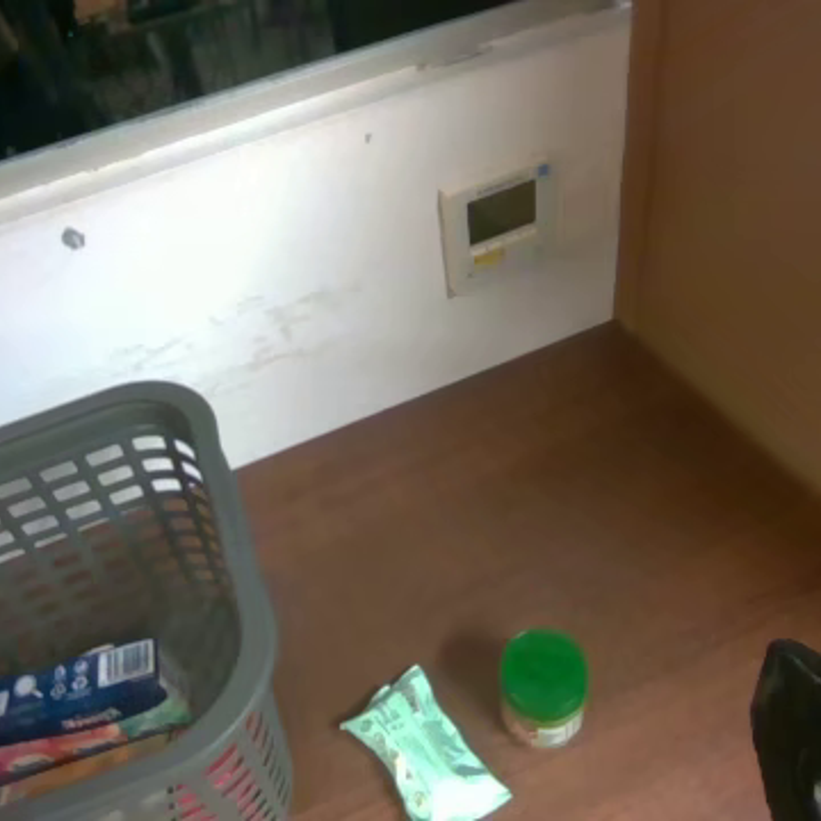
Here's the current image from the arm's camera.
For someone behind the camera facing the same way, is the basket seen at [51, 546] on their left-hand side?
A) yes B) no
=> A
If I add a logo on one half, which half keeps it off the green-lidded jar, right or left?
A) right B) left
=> B
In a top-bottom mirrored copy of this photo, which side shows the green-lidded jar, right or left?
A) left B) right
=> B
